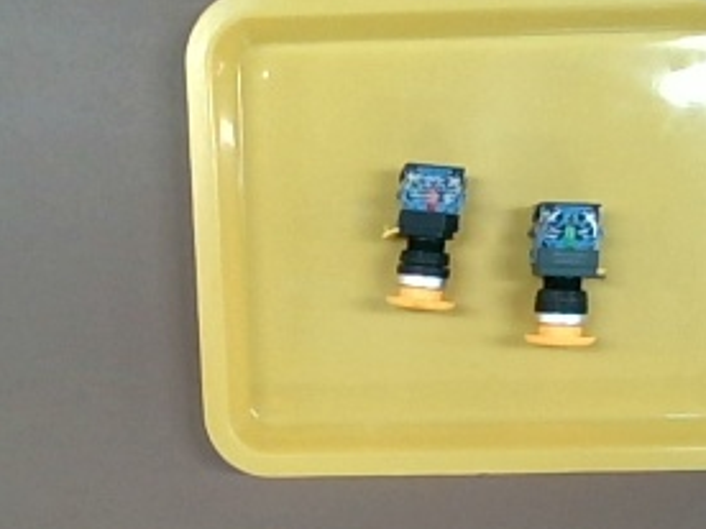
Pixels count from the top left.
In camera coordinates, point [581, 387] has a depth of 22.8 inches.
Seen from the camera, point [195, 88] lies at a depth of 21.4 inches.
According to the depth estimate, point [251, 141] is 22.5 inches from the camera.
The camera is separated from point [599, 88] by 22.4 inches.
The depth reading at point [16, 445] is 23.0 inches.
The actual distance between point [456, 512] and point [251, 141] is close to 9.7 inches.
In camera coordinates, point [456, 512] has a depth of 22.9 inches.
